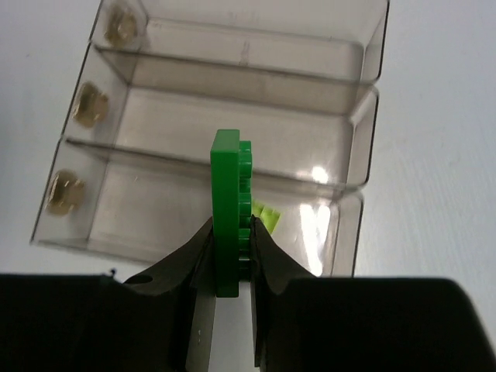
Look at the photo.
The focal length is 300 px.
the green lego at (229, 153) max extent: 0.067 meters.
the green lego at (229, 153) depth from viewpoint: 0.100 meters.
